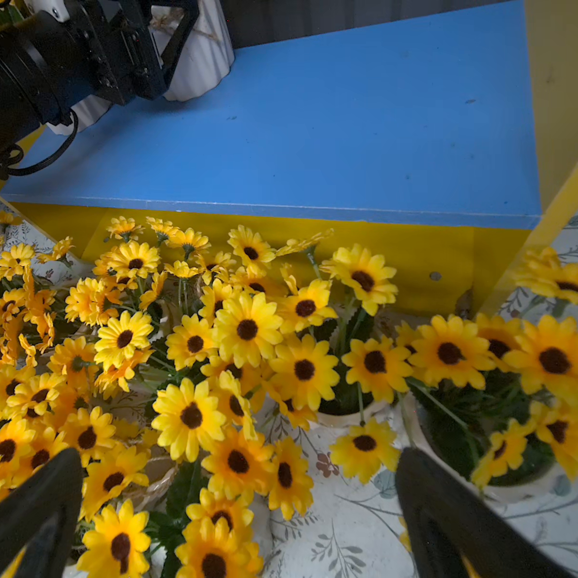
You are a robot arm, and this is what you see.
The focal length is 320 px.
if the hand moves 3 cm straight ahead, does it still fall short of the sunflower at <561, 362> yes
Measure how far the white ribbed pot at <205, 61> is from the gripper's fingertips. 33.8 cm
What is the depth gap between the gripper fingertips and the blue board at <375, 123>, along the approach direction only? 20.6 cm
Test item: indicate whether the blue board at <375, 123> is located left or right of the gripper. right
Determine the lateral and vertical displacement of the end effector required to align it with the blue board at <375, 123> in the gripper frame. 9.6 cm right, 7.9 cm up
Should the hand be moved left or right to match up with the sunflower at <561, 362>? right
